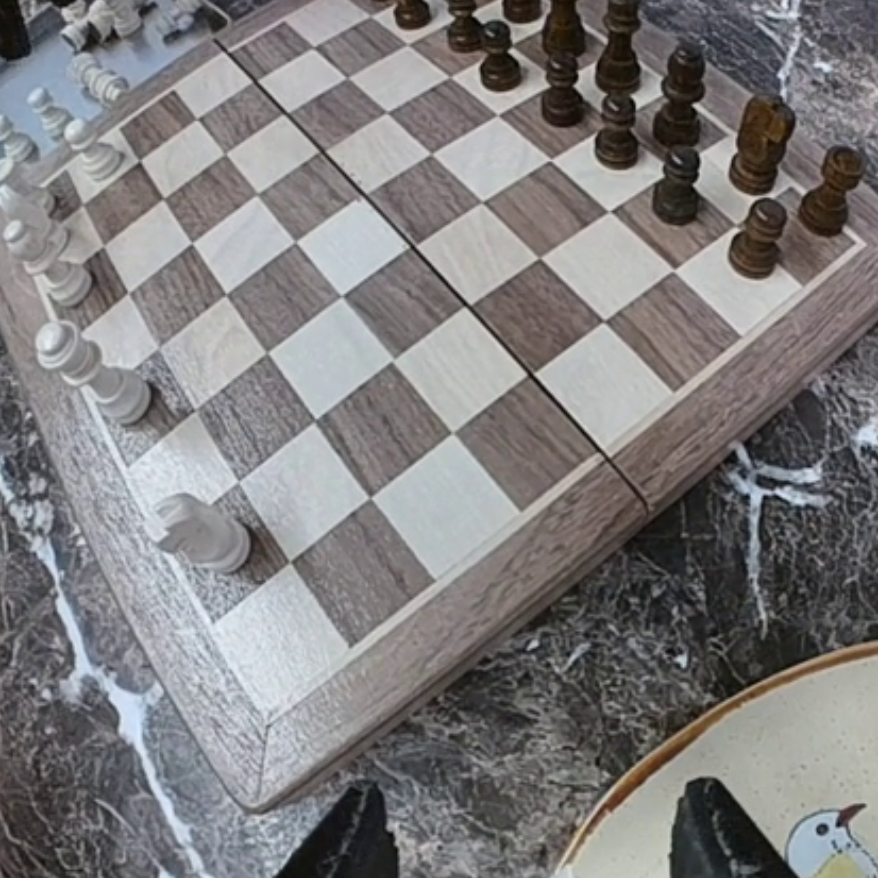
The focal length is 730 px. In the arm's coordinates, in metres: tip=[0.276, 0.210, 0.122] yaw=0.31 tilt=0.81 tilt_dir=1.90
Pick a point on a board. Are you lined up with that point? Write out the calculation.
Board: pixel (449, 366)
Where the gripper would land, going straight down: (543, 761)
Error right in the image ≈ -0.027 m
Error up in the image ≈ 0.114 m
Image right, in the arm's axes = (cos(yaw), sin(yaw)) = (cos(0.31), sin(0.31)) = (0.952, 0.305)
Image up, in the arm's axes = (-sin(yaw), cos(yaw)) = (-0.305, 0.952)
Move = error right × image right + error up × image up = -0.027 × (0.952, 0.305) + 0.114 × (-0.305, 0.952) = (-0.060, 0.100) m
Target = tip + move = (0.276, 0.210) + (-0.060, 0.100) = (0.216, 0.310) m
Distance to move = √((-0.060)² + 0.100²) = 0.117 m
Lined up (within 0.02 m)? 0.117 ≥ 0.02, so no
